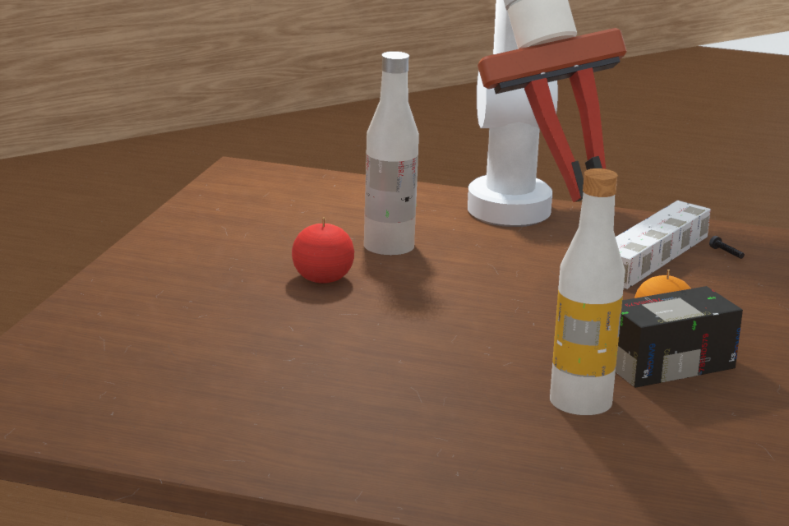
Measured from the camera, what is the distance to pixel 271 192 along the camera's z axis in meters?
2.035

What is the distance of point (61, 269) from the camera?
3.979m

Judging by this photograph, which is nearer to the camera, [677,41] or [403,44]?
[403,44]

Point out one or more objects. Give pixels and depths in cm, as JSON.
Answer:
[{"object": "box", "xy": [677, 336], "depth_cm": 156.0}]

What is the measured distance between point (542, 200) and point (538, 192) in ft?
0.059

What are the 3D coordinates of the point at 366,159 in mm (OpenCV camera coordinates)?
(-32, -119, 1833)

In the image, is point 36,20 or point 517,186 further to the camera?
point 36,20

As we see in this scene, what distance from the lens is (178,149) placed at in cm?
485.7

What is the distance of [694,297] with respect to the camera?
5.271ft

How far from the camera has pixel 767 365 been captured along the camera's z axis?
1.619 metres

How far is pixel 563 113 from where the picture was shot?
5.338 meters

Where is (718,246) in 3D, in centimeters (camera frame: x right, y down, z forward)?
(38.6, -1.9, 189.8)

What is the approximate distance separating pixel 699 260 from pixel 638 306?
319 mm

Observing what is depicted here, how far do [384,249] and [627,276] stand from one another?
0.284 metres

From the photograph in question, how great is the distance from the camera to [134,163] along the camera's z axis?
15.528ft

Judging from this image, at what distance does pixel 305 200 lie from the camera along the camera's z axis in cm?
201.1

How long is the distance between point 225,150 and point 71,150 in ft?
1.516

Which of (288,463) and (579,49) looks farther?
(579,49)
